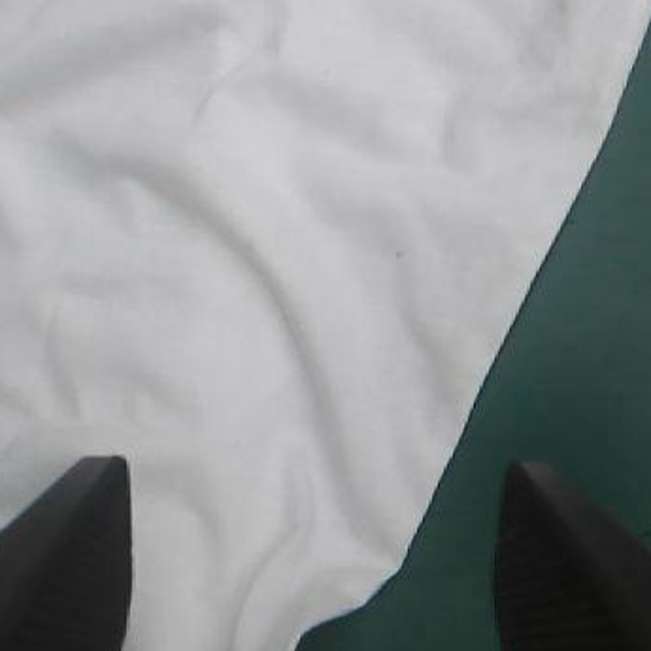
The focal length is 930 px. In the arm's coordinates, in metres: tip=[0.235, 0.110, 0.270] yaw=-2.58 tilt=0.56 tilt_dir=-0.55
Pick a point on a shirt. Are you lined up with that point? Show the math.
Shirt: pixel (176, 155)
Going straight down, the gripper lands at: (461, 458)
Error right in the image ≈ -0.102 m
Error up in the image ≈ 0.107 m
Image right, in the arm's axes = (cos(yaw), sin(yaw)) = (cos(-2.58), sin(-2.58)) = (-0.846, -0.533)
Image up, in the arm's axes = (-sin(yaw), cos(yaw)) = (0.533, -0.846)
Move = error right × image right + error up × image up = -0.102 × (-0.846, -0.533) + 0.107 × (0.533, -0.846) = (0.143, -0.036) m
Target = tip + move = (0.235, 0.110) + (0.143, -0.036) = (0.378, 0.074) m
Distance to move = √(0.143² + (-0.036)²) = 0.147 m
Lined up (within 0.02 m)? 0.147 ≥ 0.02, so no
